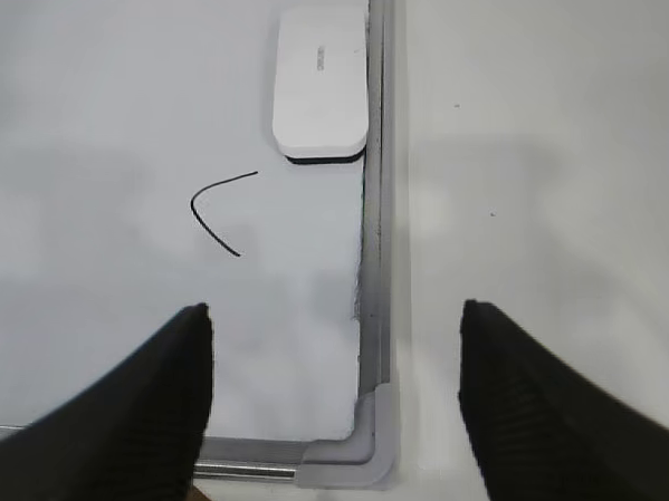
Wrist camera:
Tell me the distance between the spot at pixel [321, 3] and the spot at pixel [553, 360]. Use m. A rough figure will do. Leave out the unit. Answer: 0.41
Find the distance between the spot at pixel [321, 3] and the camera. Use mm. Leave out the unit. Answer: 434
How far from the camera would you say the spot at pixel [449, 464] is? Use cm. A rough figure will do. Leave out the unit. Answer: 28
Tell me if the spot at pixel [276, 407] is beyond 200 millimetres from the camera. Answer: Yes.
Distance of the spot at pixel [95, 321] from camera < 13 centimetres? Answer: No.
